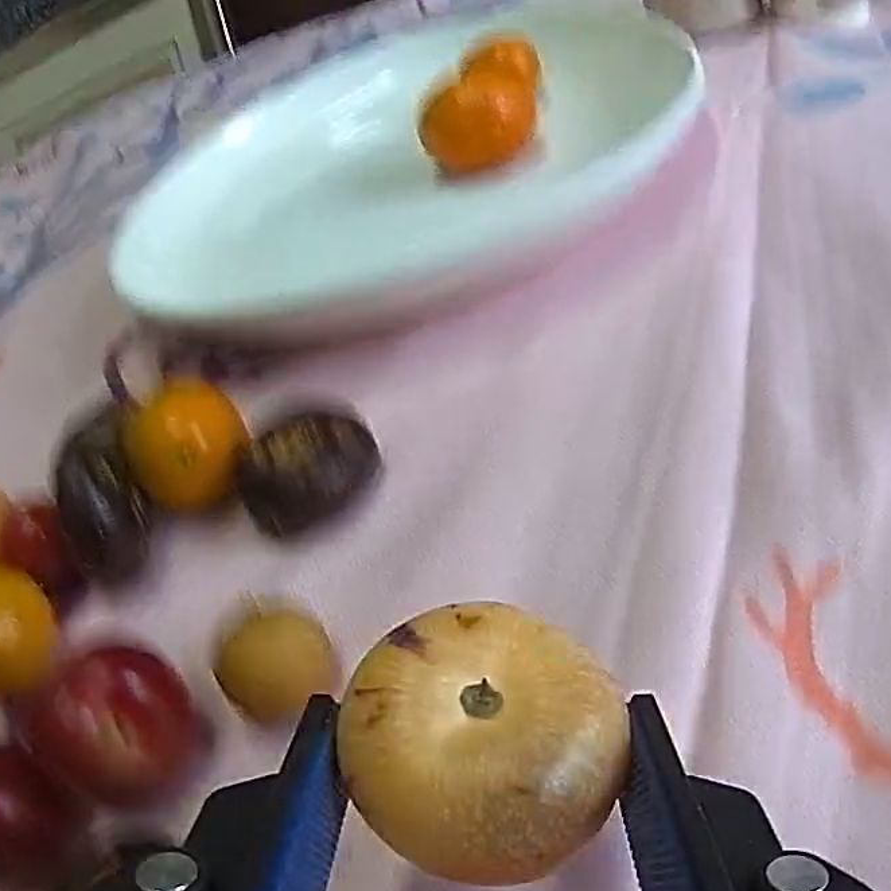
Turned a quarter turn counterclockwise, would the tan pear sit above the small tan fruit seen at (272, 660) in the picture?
yes
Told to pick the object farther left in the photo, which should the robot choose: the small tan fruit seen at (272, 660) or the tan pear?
the small tan fruit
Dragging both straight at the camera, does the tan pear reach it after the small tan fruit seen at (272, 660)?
no
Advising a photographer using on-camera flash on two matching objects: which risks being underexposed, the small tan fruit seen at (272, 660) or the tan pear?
the small tan fruit
